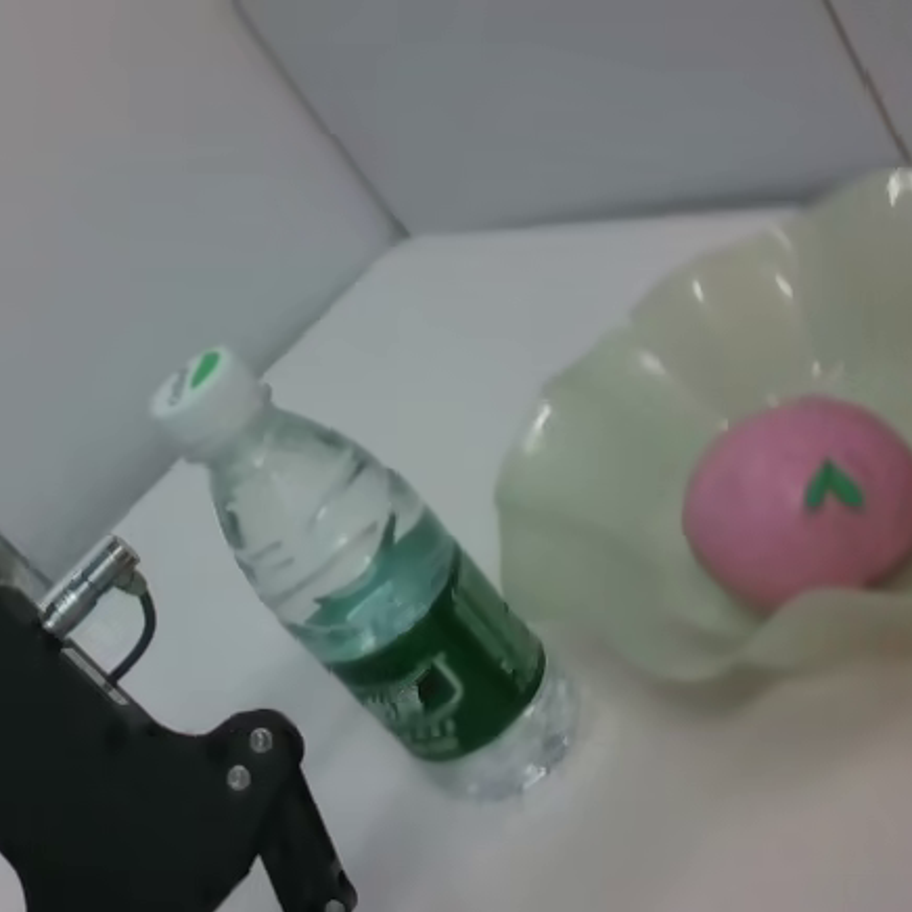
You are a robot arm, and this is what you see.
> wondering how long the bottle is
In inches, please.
7.1 inches.
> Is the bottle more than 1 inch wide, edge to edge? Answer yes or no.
Yes.
